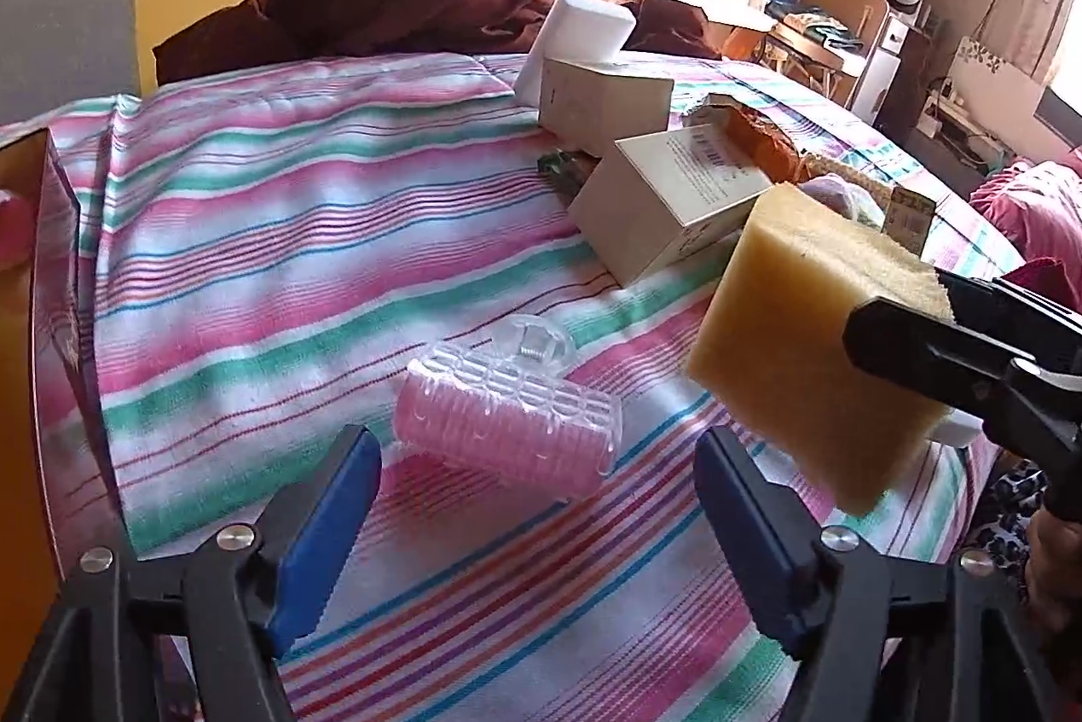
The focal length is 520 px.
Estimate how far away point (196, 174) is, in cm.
24.0
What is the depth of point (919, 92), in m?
2.026
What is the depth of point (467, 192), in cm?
28.9
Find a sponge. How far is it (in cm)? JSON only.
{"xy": [766, 352], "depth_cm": 14.0}
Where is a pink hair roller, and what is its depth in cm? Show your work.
Pixel: (492, 410)
Endpoints: (409, 364), (620, 429)
Apparent size = √((620 − 409)² + (429 − 364)²) = 221 px
Actual size ≈ 6.4 cm
Distance = focal length × actual size ÷ apparent size = 520 × 6.4 ÷ 221 = 15.1 cm
